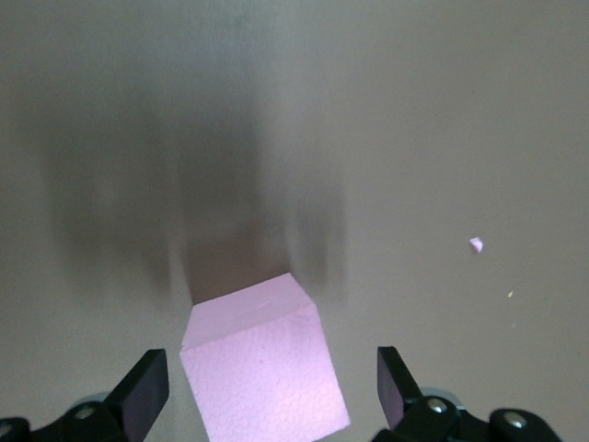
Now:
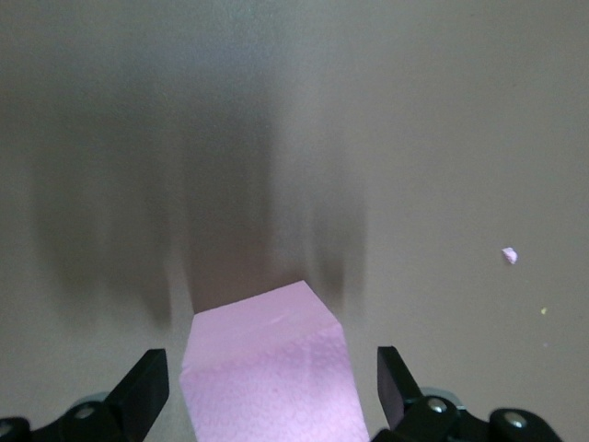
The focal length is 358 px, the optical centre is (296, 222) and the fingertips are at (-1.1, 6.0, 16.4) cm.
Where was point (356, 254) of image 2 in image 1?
[336, 248]
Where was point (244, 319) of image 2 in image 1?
[235, 306]
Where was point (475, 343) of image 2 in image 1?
[447, 326]
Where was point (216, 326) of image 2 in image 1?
[211, 312]
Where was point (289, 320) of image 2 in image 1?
[273, 304]
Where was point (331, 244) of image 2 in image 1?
[313, 240]
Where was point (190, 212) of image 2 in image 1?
[186, 212]
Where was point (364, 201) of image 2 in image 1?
[343, 198]
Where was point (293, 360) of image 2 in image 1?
[275, 335]
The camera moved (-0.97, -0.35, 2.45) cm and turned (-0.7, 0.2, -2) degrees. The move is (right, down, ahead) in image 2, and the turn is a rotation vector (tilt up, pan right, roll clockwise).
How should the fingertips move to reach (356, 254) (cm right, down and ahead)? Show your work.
In image 1: (336, 248)
Lens distortion: small
Without the rotation = (336, 248) rotated by (0.7, -0.2, 2) degrees = (334, 245)
Disparity in x = 334 - 356 = -22 px
Pixels from centre = 334 - 296 = 38 px
Depth = (focal length * move right - pixels from centre * move ahead) / disparity = (358 * (-0.97) - 38 * 2.45) / (-22) = (-347.26 - 93.1) / (-22) = -440.36 / (-22) = 20.0 cm
Right of the camera = (x - centre x) * depth / focal length = (356 - 296) * 20.0 / 358 = 3.4 cm
Down from the camera = (y - centre y) * depth / focal length = (254 - 222) * 20.0 / 358 = 1.8 cm
Offset = (right, down, depth) - fingertips = (3.4, 1.8, 20.0) - (-1.1, 6.0, 16.4) = (4.5, -4.2, 3.6) cm
If I closed now, would that point be between the fingertips? no
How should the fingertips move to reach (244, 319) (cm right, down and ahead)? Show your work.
In image 1: (235, 306)
Lens distortion: small
Without the rotation = (235, 306) rotated by (0.7, -0.2, 2) degrees = (231, 299)
Disparity in y = 299 - 319 = -20 px
Pixels from centre = 299 - 222 = 77 px
Depth = (focal length * move down - pixels from centre * move ahead) / disparity = (358 * (-0.35) - 77 * 2.45) / (-20) = (-125.3 - 188.65) / (-20) = -313.95 / (-20) = 15.7 cm
Right of the camera = (x - centre x) * depth / focal length = (244 - 296) * 15.7 / 358 = -2.3 cm
Down from the camera = (y - centre y) * depth / focal length = (319 - 222) * 15.7 / 358 = 4.3 cm
Offset = (right, down, depth) - fingertips = (-2.3, 4.3, 15.7) - (-1.1, 6.0, 16.4) = (-1.2, -1.7, -0.7) cm
If I closed now, would that point be between the fingertips? maybe
